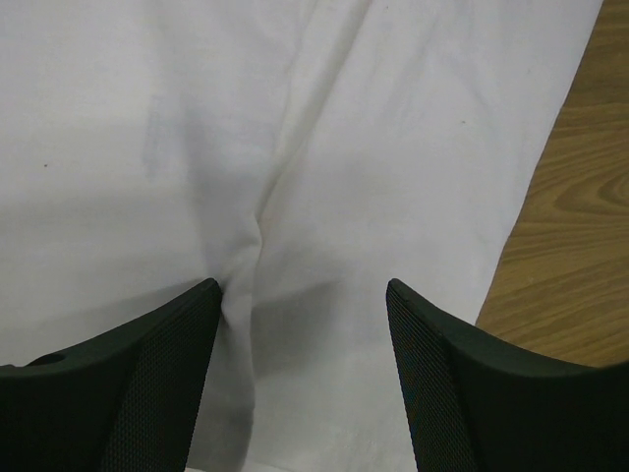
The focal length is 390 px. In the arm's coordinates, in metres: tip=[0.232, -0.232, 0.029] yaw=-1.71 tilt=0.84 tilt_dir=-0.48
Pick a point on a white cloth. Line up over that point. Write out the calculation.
White cloth: at (302, 152)
Spot straight below the gripper: (287, 281)
Gap right in the picture ≈ 0.007 m
Gap up in the picture ≈ 0.054 m
Picture right, in the arm's axes = (cos(yaw), sin(yaw)) = (cos(-1.71), sin(-1.71)) = (-0.139, -0.990)
Picture up, in the arm's axes = (-sin(yaw), cos(yaw)) = (0.990, -0.139)
Move = gap right × picture right + gap up × picture up = 0.007 × (-0.139, -0.990) + 0.054 × (0.990, -0.139) = (0.052, -0.014) m
Target = tip + move = (0.232, -0.232) + (0.052, -0.014) = (0.284, -0.246) m
Distance to move = √(0.052² + (-0.014)²) = 0.054 m
Lined up already (within 0.02 m)? 0.054 ≥ 0.02, so no
